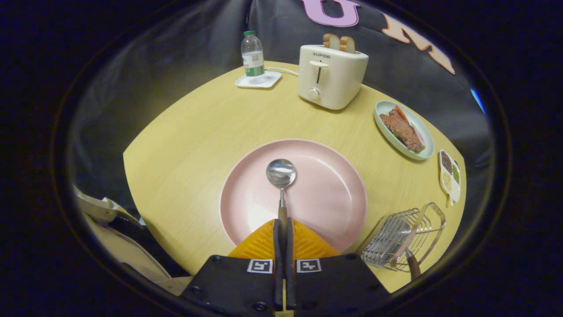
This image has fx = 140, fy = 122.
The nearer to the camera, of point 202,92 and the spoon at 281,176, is the spoon at 281,176.
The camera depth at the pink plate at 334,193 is 20.1 centimeters.
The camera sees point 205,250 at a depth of 16.4 centimeters.
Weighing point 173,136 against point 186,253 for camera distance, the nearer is point 186,253.
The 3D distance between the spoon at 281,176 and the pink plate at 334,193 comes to 8.4 centimeters.
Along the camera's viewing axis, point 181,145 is 27.4 centimeters out.
